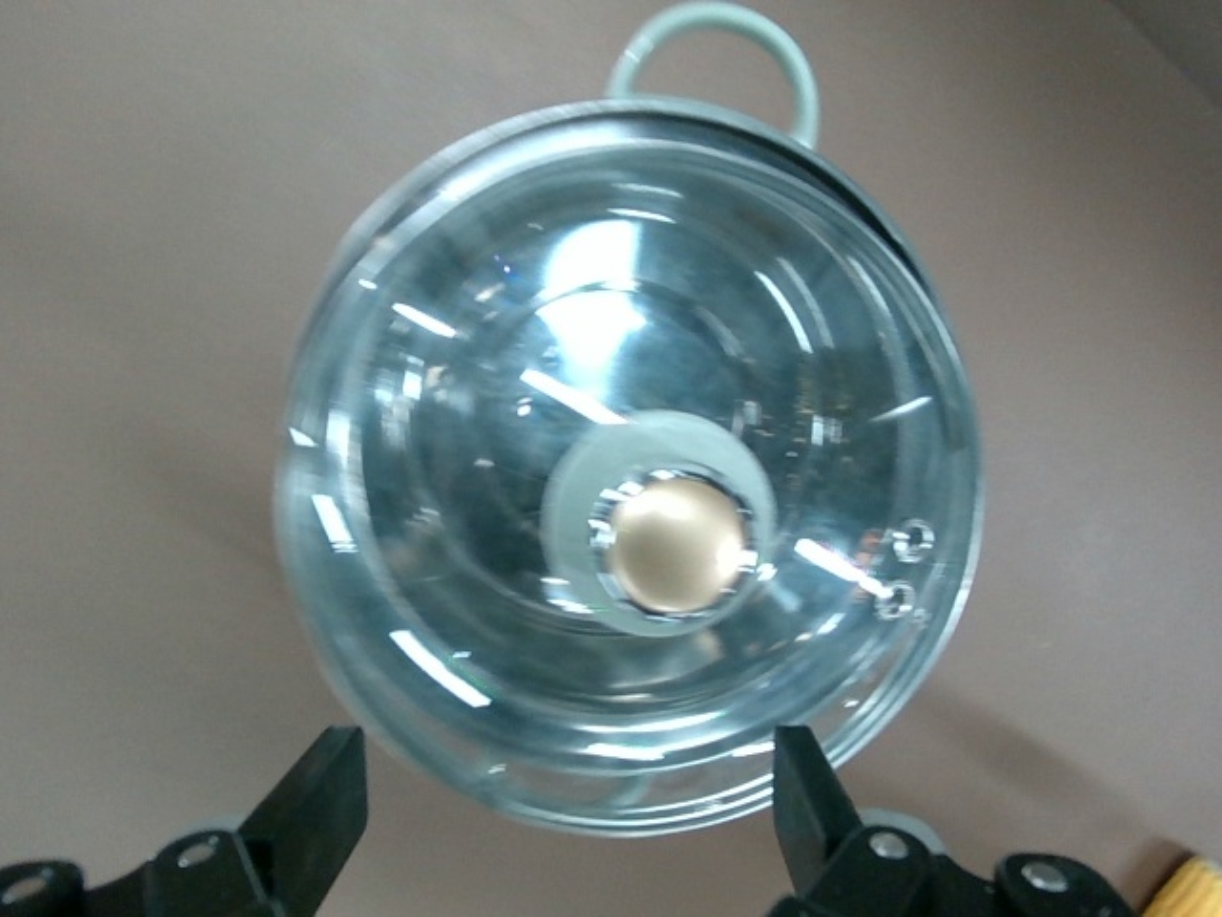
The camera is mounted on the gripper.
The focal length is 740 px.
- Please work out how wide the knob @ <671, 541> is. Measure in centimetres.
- 3.6 cm.
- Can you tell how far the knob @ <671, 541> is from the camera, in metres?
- 0.190 m.
